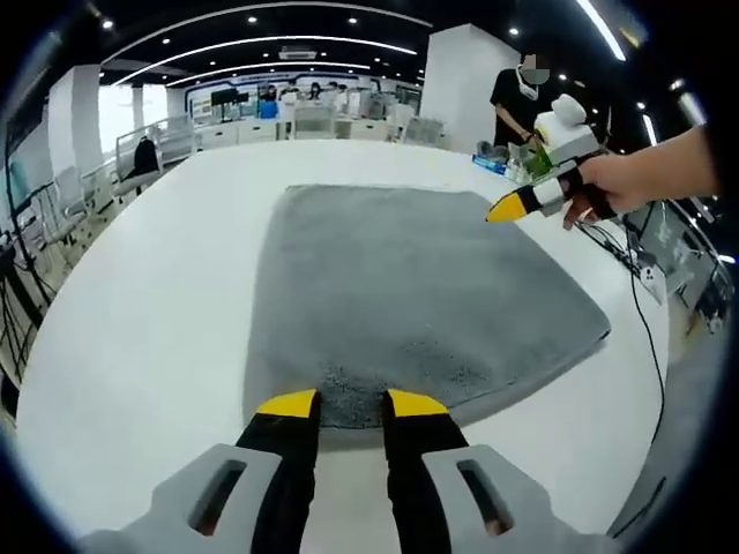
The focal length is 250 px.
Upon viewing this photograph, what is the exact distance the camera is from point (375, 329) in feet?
0.54

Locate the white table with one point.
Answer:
(139, 300)

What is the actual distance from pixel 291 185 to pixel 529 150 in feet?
2.63

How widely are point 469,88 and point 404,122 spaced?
46.28 inches

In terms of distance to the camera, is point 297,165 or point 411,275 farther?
point 297,165

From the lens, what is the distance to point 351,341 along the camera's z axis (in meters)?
0.16

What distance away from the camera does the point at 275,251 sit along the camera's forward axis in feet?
0.74

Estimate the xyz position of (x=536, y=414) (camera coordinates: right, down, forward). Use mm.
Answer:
(120, 91, 116)

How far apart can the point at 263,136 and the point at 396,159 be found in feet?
6.86

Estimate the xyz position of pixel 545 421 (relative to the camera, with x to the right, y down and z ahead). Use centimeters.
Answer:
(12.7, 9.7, 11.1)

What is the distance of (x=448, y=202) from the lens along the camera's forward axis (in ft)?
1.27

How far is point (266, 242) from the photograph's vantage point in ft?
0.77

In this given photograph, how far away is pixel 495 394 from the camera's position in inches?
5.13

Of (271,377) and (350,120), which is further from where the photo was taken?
(350,120)

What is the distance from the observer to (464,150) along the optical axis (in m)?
2.59

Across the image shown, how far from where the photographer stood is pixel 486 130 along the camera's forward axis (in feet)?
7.31

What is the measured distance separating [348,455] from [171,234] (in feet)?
1.01

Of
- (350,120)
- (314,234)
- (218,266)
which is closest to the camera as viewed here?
(218,266)
